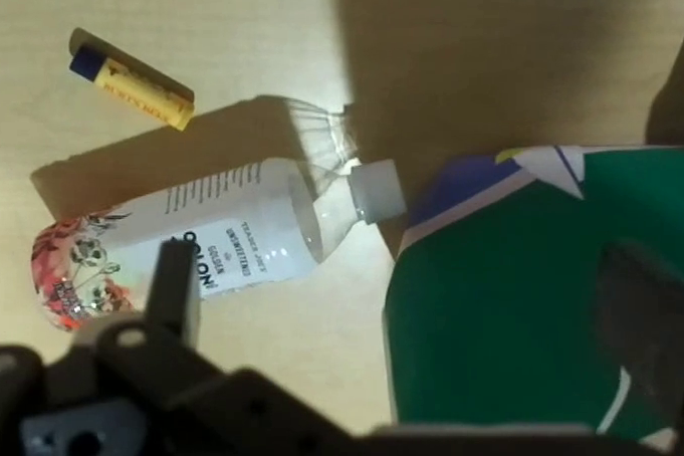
### The cap at 372,178 is the destination. Which way should the bottle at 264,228 be pushed: left or right?
right

### Is the cap at 372,178 narrow enough to fit in a gripper that opens to 4 cm? (Y/N)
Y

